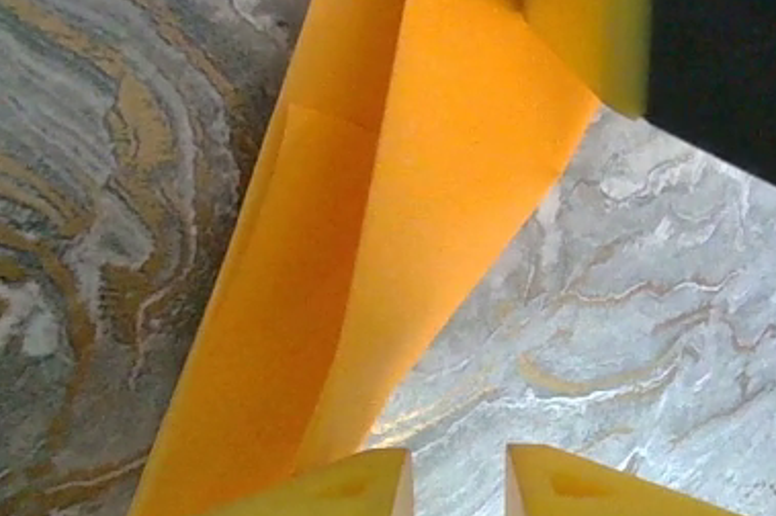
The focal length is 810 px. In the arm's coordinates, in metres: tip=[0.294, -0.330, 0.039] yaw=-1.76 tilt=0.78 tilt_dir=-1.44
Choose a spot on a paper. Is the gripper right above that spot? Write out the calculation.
Paper: at (435, 105)
Going straight down, the gripper lands at: (354, 426)
Gap right in the image ≈ 0.012 m
Gap up in the image ≈ 0.042 m
Image right, in the arm's axes = (cos(yaw), sin(yaw)) = (cos(-1.76), sin(-1.76)) = (-0.188, -0.982)
Image up, in the arm's axes = (-sin(yaw), cos(yaw)) = (0.982, -0.188)
Move = gap right × image right + gap up × image up = 0.012 × (-0.188, -0.982) + 0.042 × (0.982, -0.188) = (0.039, -0.020) m
New position = tip + move = (0.294, -0.330) + (0.039, -0.020) = (0.333, -0.350) m
Distance to move = √(0.039² + (-0.020)²) = 0.044 m
Lined up (within 0.02 m)? 0.044 ≥ 0.02, so no
